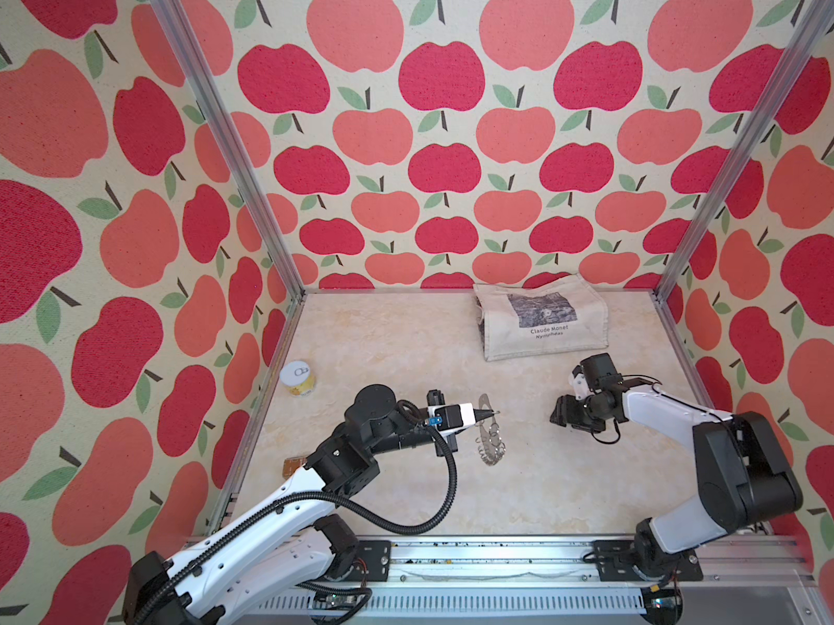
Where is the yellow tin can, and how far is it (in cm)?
(297, 376), 97.1 cm
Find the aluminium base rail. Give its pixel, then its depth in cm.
(412, 561), 76.6 cm
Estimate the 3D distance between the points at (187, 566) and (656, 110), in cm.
116.3
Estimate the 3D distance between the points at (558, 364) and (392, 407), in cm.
65.6
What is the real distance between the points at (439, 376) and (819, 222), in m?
0.865
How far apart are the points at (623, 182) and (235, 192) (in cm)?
100.1
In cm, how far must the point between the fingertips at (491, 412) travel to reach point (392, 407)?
18.8
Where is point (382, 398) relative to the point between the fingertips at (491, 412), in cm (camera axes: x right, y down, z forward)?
-16.1, -4.3, -10.6
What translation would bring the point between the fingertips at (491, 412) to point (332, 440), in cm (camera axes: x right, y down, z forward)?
-24.0, 2.4, -7.5
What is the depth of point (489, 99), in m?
0.869
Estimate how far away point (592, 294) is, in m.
1.138
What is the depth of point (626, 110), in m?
0.875
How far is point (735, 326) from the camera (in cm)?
94.2
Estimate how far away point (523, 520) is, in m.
0.802
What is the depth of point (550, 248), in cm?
117.6
